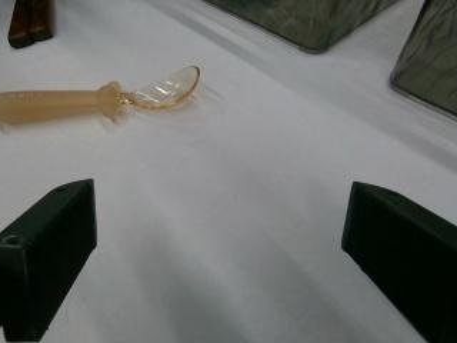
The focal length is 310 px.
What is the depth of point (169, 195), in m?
0.149
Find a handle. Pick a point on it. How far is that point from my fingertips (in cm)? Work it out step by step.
Where the fingertips would meet: pixel (212, 195), depth ≈ 11.2 cm
Handle: pixel (29, 106), depth ≈ 18.1 cm
Ahead = object depth − fingertip depth = 18.1 − 11.2 = 6.9 cm
Right of the fingertips ≈ -10.2 cm
Down from the fingertips ≈ -4.7 cm
Straight-line distance = √(ahead² + right² + down²) = √(6.9² + (-10.2)² + (-4.7)²) = 13.2 cm
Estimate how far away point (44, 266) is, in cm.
6.7
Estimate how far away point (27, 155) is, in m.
0.176
